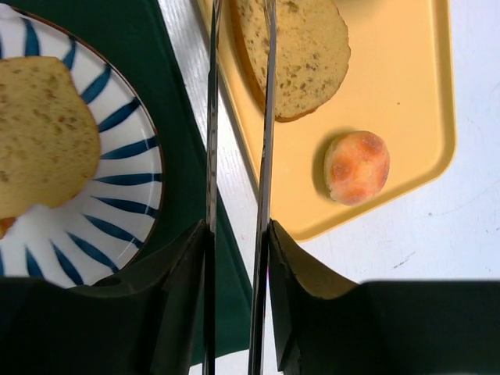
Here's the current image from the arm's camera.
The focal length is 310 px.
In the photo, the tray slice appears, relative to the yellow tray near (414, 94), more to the left.
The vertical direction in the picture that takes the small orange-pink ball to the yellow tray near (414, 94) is up.
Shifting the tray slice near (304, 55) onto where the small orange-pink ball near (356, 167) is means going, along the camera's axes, 5 cm right, 8 cm down and 3 cm forward.
